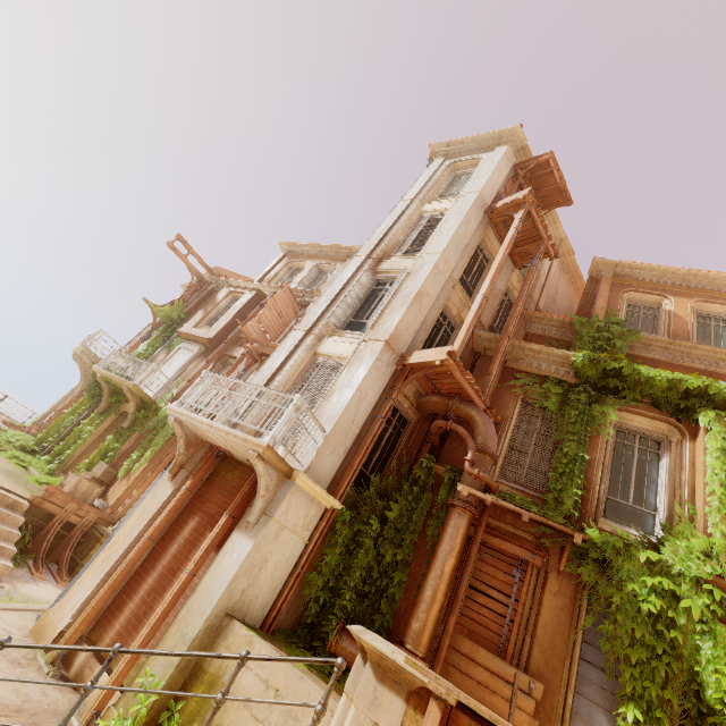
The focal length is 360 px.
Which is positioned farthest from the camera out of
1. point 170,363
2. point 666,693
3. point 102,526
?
point 170,363

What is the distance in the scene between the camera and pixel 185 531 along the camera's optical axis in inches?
298

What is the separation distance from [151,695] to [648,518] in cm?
997

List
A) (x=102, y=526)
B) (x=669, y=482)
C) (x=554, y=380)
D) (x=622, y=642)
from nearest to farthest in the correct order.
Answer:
(x=622, y=642) < (x=669, y=482) < (x=554, y=380) < (x=102, y=526)

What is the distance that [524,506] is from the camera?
25.6 feet

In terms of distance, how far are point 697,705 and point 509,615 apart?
2.82m

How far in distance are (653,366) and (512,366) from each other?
594cm

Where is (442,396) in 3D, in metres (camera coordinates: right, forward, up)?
(2.10, 9.53, -0.88)

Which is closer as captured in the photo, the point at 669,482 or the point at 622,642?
the point at 622,642

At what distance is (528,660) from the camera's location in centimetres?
666

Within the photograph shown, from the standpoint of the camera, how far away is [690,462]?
8273 millimetres

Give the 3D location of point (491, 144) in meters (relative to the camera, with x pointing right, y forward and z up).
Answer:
(5.52, 15.57, 9.37)

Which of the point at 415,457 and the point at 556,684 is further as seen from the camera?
the point at 415,457

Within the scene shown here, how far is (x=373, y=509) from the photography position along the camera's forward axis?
319 inches

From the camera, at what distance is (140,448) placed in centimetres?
1428

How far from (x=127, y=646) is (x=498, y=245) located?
15486 mm

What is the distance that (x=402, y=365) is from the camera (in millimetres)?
9102

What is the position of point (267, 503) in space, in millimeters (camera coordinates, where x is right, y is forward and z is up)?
(-1796, 6801, -2625)

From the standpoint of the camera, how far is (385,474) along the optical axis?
9406mm

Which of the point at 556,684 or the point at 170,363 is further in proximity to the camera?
the point at 170,363

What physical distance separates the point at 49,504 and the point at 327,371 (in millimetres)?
9081

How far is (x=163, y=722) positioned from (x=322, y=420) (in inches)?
205

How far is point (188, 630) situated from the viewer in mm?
5777
